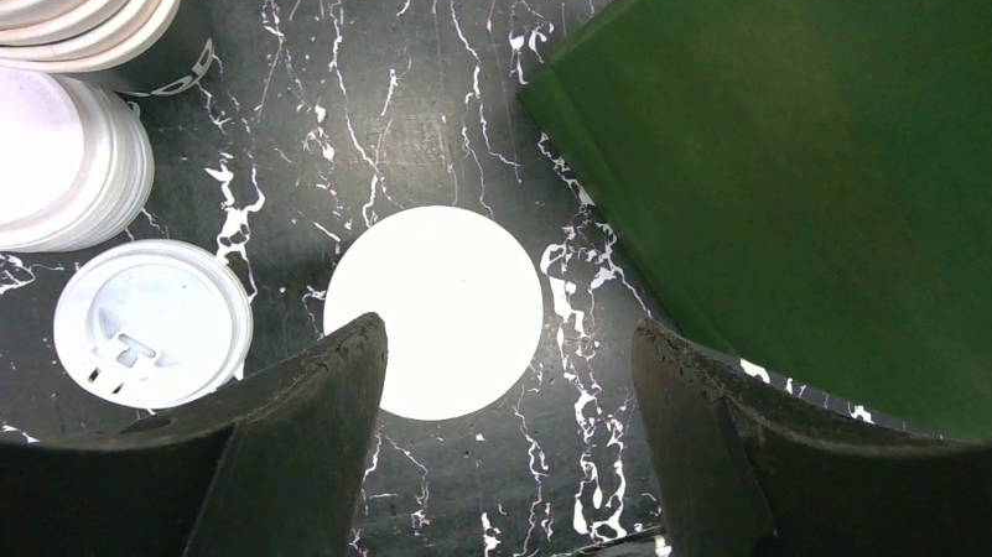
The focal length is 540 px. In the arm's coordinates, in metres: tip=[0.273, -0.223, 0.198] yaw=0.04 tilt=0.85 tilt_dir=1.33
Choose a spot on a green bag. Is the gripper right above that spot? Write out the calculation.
Green bag: pixel (789, 110)
Spot straight below the gripper: (420, 274)
Offset right in the picture ≈ 0.081 m
Offset up in the picture ≈ 0.062 m
Picture right, in the arm's axes = (cos(yaw), sin(yaw)) = (cos(0.04), sin(0.04)) = (0.999, 0.040)
Picture up, in the arm's axes = (-sin(yaw), cos(yaw)) = (-0.040, 0.999)
Move = offset right * picture right + offset up * picture up = 0.081 * (0.999, 0.040) + 0.062 * (-0.040, 0.999) = (0.078, 0.065) m
Target = tip + move = (0.273, -0.223) + (0.078, 0.065) = (0.351, -0.158) m
Distance to move = sqrt(0.078^2 + 0.065^2) = 0.102 m
Lined up (within 0.02 m)? 0.102 >= 0.02, so no
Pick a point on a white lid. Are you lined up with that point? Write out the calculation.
White lid: pixel (155, 310)
Spot straight below the gripper: (420, 274)
Offset right in the picture ≈ -0.138 m
Offset up in the picture ≈ -0.015 m
Picture right, in the arm's axes = (cos(yaw), sin(yaw)) = (cos(0.04), sin(0.04)) = (0.999, 0.040)
Picture up, in the arm's axes = (-sin(yaw), cos(yaw)) = (-0.040, 0.999)
Move = offset right * picture right + offset up * picture up = -0.138 * (0.999, 0.040) + (-0.015) * (-0.040, 0.999) = (-0.137, -0.021) m
Target = tip + move = (0.273, -0.223) + (-0.137, -0.021) = (0.136, -0.244) m
Distance to move = sqrt((-0.137)^2 + (-0.021)^2) = 0.139 m
Lined up (within 0.02 m)? 0.139 >= 0.02, so no
